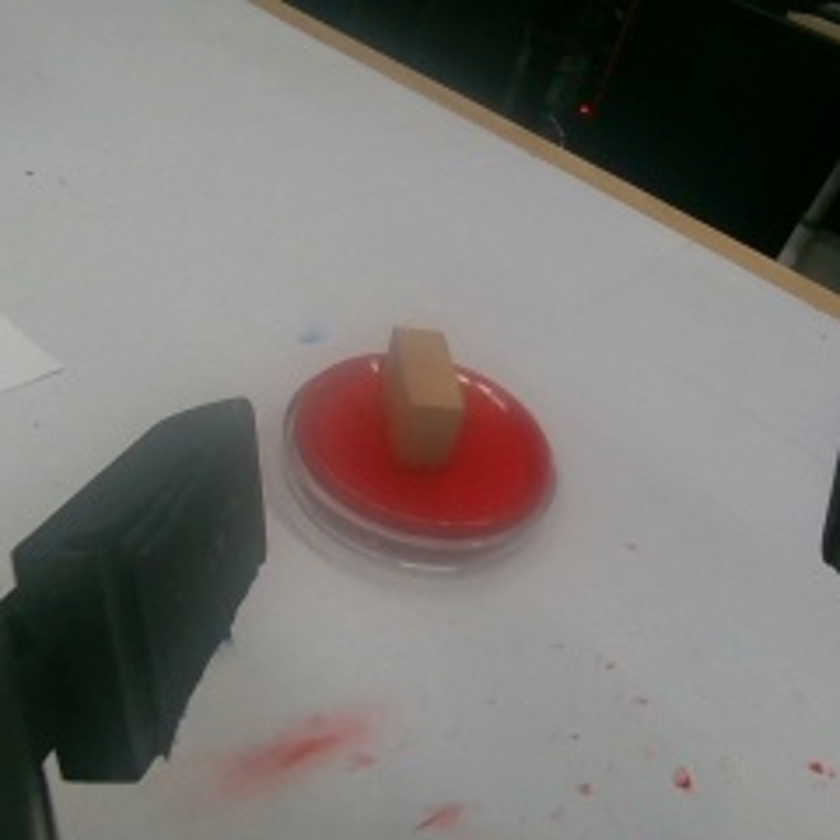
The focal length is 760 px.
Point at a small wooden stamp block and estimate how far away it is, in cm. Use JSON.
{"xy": [421, 393], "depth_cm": 19.8}
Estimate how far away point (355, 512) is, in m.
0.196
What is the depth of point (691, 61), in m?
1.687
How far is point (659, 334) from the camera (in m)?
0.348
